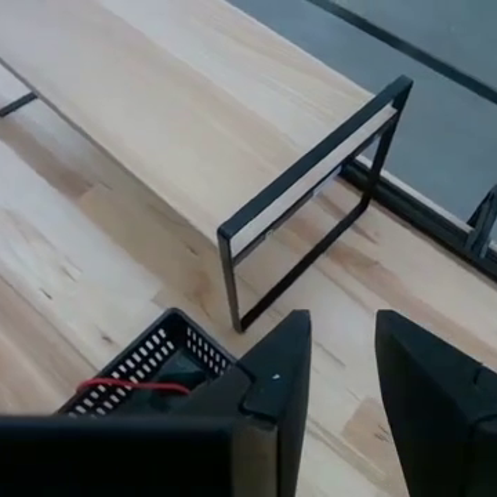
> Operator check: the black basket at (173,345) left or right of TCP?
left
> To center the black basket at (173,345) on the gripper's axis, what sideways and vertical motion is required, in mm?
126 left; 164 down
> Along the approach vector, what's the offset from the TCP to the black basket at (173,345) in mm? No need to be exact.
248
